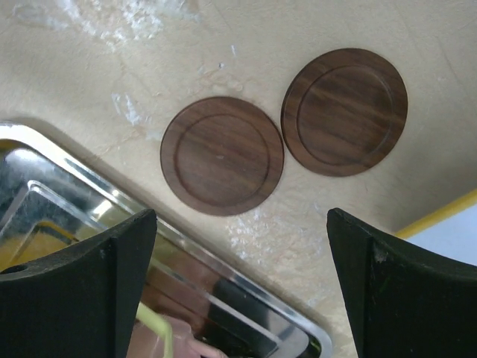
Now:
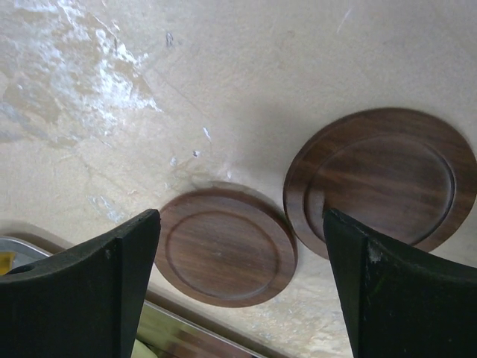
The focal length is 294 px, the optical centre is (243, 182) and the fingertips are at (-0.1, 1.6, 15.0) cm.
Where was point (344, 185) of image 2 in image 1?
[326, 102]
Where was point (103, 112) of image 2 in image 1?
[154, 18]
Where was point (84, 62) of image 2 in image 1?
out of view
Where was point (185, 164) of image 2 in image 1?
[210, 74]
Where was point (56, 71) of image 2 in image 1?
out of view
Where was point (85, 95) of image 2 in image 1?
[142, 0]
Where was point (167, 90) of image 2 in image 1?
[211, 9]
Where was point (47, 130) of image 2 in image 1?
[96, 25]
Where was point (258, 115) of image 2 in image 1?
[273, 42]
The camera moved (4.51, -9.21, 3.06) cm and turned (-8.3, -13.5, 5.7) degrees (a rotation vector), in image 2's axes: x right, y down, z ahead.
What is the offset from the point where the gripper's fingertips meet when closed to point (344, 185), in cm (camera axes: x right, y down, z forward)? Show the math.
Same point in image 1: (326, 102)
Lens distortion: small
Without the rotation = (326, 102) rotated by (8.3, 13.5, -5.7) degrees = (403, 30)
Shift in y = 30 - 185 = -155 px
Pixels from centre = 30 - 182 = -152 px
Depth = (focal length * move down - pixels from centre * move ahead) / shift = (294 * (-9.21) - (-152) * 3.06) / (-155) = (-2707.74 - (-465.12)) / (-155) = -2242.62 / (-155) = 14.5 cm
Right of the camera = (x - centre x) * depth / focal length = (344 - 243) * 14.5 / 294 = 5.0 cm
Down from the camera = (y - centre y) * depth / focal length = (185 - 182) * 14.5 / 294 = 0.1 cm
From the fingertips = (right, down, depth) - fingertips = (5.0, 0.1, 14.5) - (-0.1, 1.6, 15.0) = (5.1, -1.5, -0.5) cm
If I closed now, would that point be between the fingertips? no
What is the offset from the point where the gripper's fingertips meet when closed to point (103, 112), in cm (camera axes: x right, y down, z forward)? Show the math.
Same point in image 1: (154, 18)
Lens distortion: small
Without the rotation = (154, 18) rotated by (8.3, 13.5, -5.7) degrees = (203, -26)
Shift in y = -26 - 112 = -138 px
Pixels from centre = -26 - 182 = -208 px
Depth = (focal length * move down - pixels from centre * move ahead) / shift = (294 * (-9.21) - (-208) * 3.06) / (-138) = (-2707.74 - (-636.48)) / (-138) = -2071.26 / (-138) = 15.0 cm
Right of the camera = (x - centre x) * depth / focal length = (103 - 243) * 15.0 / 294 = -7.1 cm
Down from the camera = (y - centre y) * depth / focal length = (112 - 182) * 15.0 / 294 = -3.6 cm
From the fingertips = (right, down, depth) - fingertips = (-7.1, -3.6, 15.0) - (-0.1, 1.6, 15.0) = (-7.0, -5.2, 0.0) cm
If I closed now, would that point be between the fingertips? no
